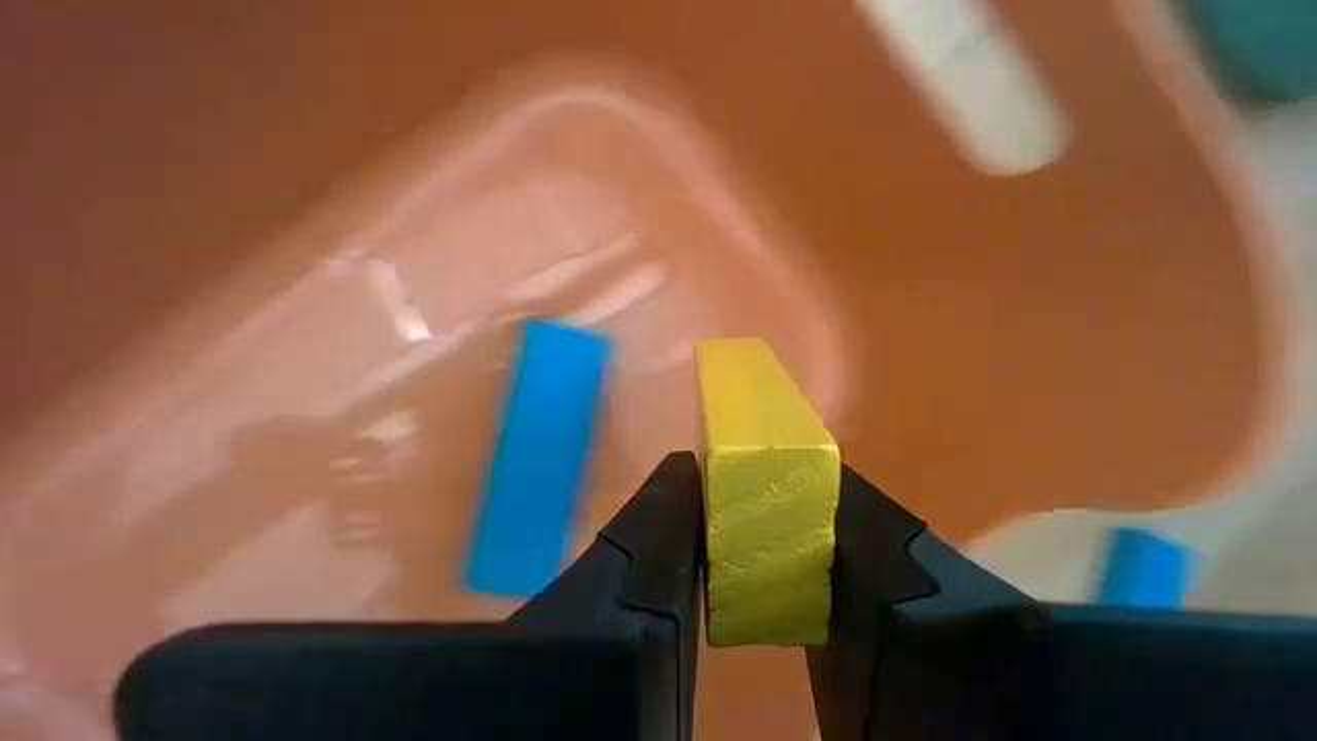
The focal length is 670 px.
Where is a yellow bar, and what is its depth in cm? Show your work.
Pixel: (770, 460)
Opposite edges: (704, 494), (838, 488)
Apparent span = √((838 - 704)² + (494 - 488)²) = 134 px
Physical span ≈ 1.5 cm
Distance = focal length · physical span / apparent span = 670 · 1.5 / 134 = 7.5 cm
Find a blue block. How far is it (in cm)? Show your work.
Pixel: (546, 439)
Opposite edges: (509, 596), (570, 327)
Apparent span = √((570 - 509)² + (596 - 327)²) = 276 px
Physical span ≈ 7.4 cm
Distance = focal length · physical span / apparent span = 670 · 7.4 / 276 = 18.0 cm
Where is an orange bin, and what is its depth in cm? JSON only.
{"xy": [326, 184], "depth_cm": 16.7}
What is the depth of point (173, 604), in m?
0.17
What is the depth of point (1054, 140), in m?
0.14
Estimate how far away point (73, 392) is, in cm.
15.5
